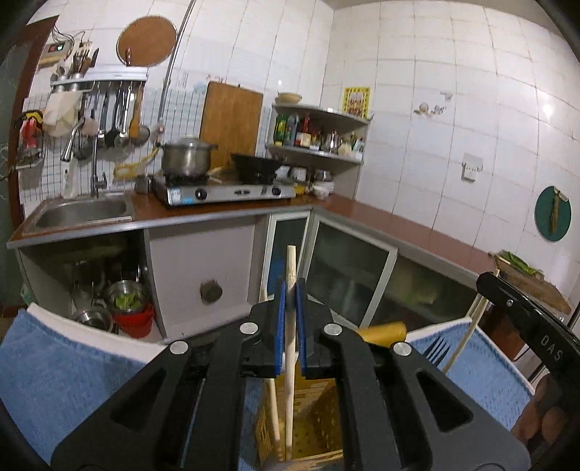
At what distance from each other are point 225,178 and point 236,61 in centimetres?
84.8

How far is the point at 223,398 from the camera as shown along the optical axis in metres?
0.044

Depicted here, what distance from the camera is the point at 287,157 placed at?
1.704 metres

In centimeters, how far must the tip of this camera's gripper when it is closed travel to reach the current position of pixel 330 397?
13.9

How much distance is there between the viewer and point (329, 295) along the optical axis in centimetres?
133.5

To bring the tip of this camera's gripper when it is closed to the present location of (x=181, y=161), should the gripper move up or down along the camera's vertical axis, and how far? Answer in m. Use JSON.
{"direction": "up", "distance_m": 0.344}

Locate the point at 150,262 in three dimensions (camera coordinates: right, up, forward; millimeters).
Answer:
(-545, -121, 754)

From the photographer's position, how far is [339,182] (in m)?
1.791

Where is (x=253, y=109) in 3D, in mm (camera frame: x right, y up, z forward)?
(-253, 843, 1380)

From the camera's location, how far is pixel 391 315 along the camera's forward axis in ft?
3.439

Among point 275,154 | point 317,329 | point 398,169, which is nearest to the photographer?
point 317,329

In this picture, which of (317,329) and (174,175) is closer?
(317,329)

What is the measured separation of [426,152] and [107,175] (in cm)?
195.2

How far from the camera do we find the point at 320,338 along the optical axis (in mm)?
75

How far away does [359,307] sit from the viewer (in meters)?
1.167

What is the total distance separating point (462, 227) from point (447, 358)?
120.0 centimetres

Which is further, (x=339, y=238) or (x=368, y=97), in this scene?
(x=368, y=97)

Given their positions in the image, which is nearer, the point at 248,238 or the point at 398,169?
the point at 248,238

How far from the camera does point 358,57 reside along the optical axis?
1429mm

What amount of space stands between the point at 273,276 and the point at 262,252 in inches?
8.19

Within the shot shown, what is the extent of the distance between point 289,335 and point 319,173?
170.7 centimetres

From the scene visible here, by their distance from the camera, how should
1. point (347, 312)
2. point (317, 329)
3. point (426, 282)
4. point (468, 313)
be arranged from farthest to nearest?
1. point (347, 312)
2. point (426, 282)
3. point (468, 313)
4. point (317, 329)

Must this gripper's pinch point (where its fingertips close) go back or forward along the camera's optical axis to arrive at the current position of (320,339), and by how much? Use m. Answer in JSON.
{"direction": "back", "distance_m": 0.055}

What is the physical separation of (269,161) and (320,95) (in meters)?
1.120

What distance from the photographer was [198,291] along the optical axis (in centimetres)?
101.9

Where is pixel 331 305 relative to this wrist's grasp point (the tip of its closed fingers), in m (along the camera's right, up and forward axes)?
(0.260, -0.427, 1.199)

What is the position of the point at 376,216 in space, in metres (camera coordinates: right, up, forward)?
(0.531, 0.094, 1.309)
